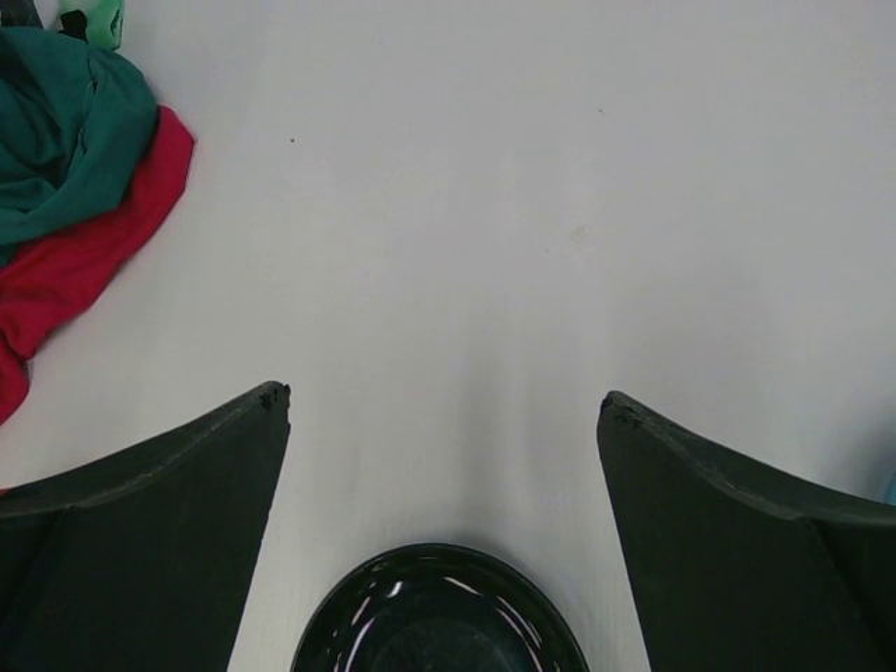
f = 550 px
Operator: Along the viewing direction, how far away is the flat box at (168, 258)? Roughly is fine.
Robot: not found
